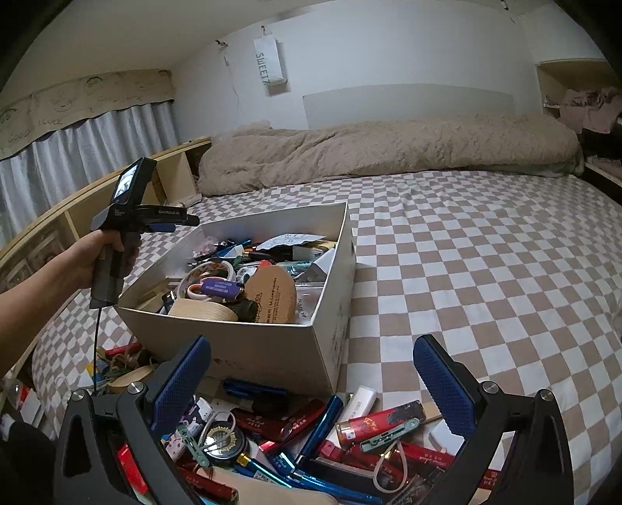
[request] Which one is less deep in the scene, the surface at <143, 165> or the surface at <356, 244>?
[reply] the surface at <143, 165>
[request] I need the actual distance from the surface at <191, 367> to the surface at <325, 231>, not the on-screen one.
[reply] 34.1 centimetres
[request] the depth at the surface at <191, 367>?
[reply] 8.8 centimetres
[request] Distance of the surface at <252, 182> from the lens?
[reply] 100.1 centimetres
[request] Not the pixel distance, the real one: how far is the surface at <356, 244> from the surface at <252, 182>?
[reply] 71.3 centimetres
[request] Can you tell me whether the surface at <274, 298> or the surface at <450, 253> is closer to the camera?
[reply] the surface at <274, 298>
